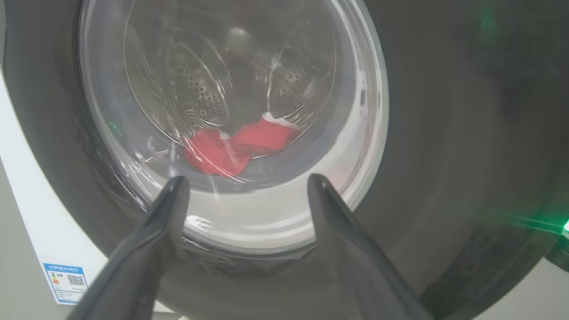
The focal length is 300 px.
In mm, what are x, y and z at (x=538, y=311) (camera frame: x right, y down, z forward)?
(602, 360, 747)

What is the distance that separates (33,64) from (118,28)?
0.099 meters

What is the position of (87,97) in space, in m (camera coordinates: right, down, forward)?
(-0.237, -0.076, 0.331)

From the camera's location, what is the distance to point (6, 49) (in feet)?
0.852

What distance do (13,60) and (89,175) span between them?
0.500ft

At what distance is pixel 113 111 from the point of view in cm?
35.7

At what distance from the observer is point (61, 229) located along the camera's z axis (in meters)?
0.427

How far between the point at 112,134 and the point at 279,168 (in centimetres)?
22.9

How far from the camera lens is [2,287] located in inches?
21.76

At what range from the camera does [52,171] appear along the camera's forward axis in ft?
1.106

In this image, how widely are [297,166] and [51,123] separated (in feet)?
1.032

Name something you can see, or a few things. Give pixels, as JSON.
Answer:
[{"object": "glass window", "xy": [229, 75]}, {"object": "clothes", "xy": [238, 145]}, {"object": "drum", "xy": [199, 94]}]

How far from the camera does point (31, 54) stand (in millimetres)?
276

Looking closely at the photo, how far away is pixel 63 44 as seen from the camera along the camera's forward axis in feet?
0.951

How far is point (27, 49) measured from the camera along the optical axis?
27.2 cm
